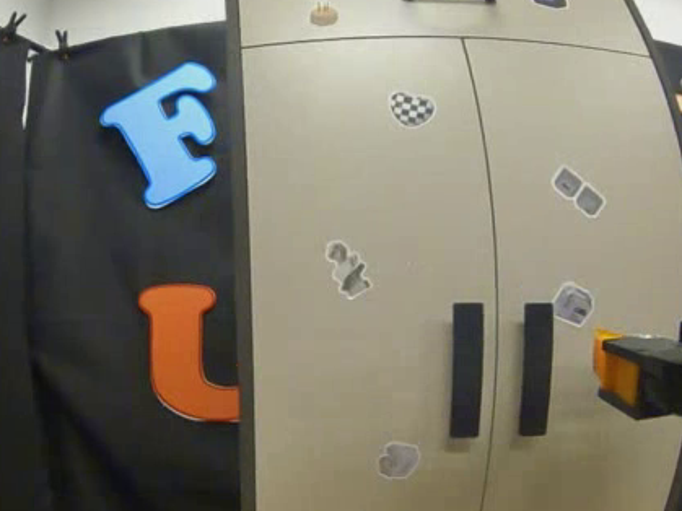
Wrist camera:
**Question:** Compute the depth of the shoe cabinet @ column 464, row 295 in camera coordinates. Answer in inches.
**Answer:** 19.9 inches

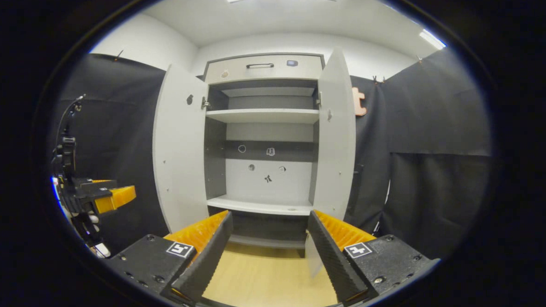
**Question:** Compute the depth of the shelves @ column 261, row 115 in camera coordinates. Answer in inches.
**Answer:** 24.0 inches

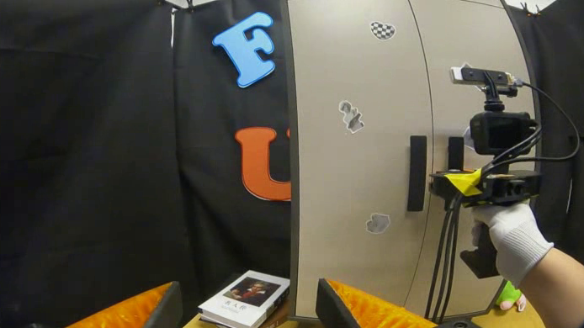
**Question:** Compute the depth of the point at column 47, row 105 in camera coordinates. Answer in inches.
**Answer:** 19.1 inches

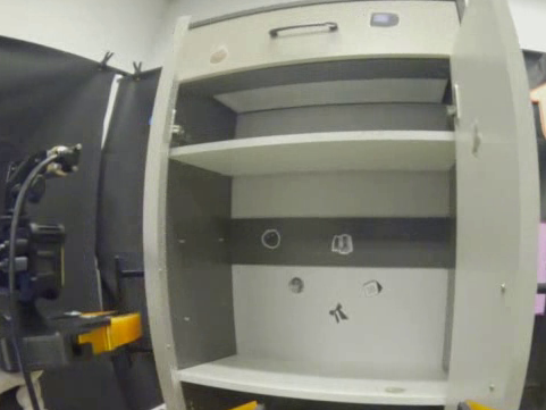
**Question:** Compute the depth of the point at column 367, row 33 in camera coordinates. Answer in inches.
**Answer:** 21.3 inches

